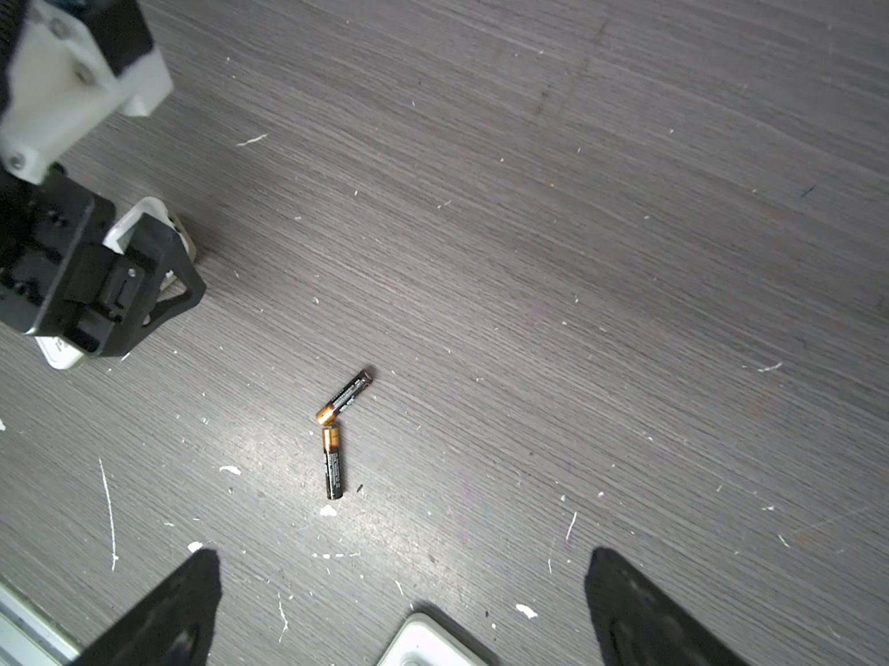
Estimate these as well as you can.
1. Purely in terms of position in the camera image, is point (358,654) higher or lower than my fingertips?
Lower
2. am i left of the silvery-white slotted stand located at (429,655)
Yes
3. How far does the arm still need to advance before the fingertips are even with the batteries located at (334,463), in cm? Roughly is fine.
13 centimetres
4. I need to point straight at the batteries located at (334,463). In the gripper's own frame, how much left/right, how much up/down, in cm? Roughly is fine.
4 centimetres to the left; 9 centimetres down
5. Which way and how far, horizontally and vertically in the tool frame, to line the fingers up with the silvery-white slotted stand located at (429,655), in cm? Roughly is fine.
2 centimetres to the right; 17 centimetres down
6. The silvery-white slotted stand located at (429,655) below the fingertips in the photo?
Yes
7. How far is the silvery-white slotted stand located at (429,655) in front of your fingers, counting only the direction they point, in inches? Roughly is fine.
3 inches
